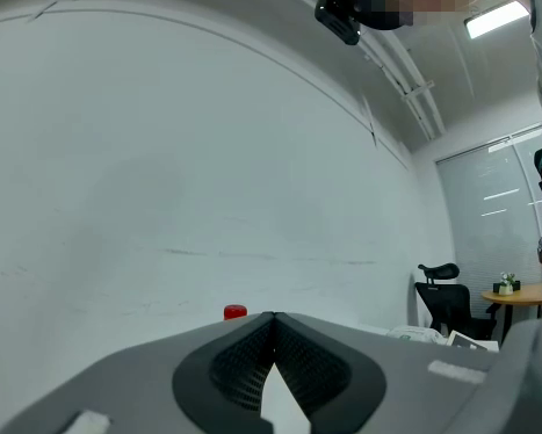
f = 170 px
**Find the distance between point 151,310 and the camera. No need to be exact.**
343 mm.

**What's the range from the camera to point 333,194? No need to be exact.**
792 mm.

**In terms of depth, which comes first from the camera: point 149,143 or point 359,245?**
Point 149,143.

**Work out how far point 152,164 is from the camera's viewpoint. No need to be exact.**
423 mm.

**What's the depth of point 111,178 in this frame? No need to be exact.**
356 mm.

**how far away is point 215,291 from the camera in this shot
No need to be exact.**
436 mm.

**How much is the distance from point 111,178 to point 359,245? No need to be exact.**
1000 mm.

